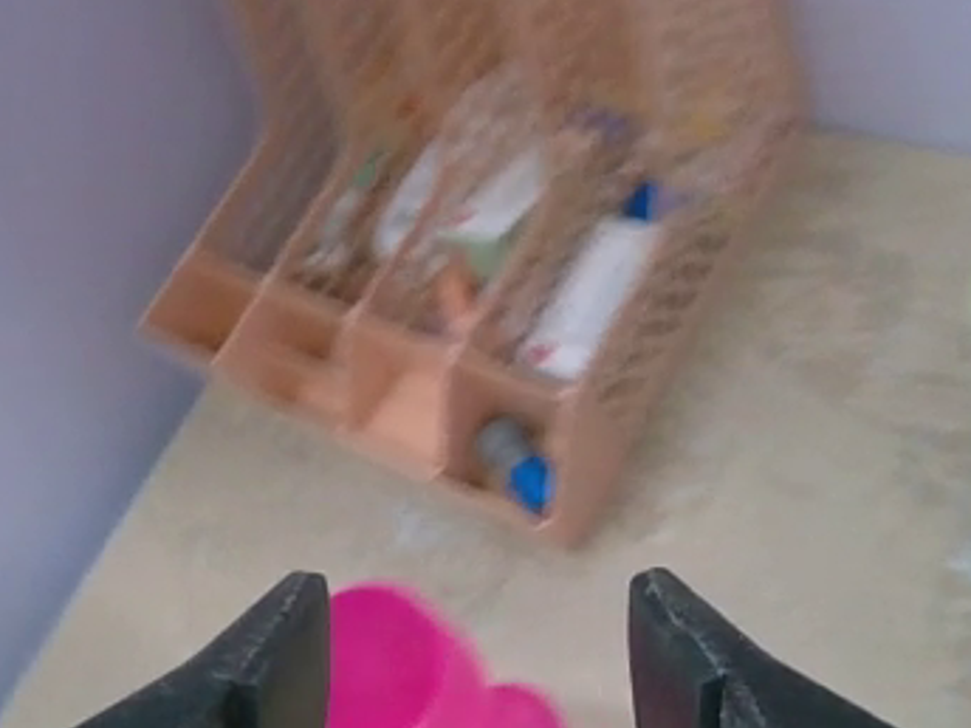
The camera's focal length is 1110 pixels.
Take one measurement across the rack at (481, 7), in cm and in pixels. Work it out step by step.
Actual span ≈ 35.4 cm
Edges: (258, 137), (777, 170)
Apparent span = √((777 − 258)² + (170 − 137)²) = 520 px
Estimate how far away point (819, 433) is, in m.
0.62
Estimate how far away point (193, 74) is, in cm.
78.2
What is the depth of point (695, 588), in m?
0.61
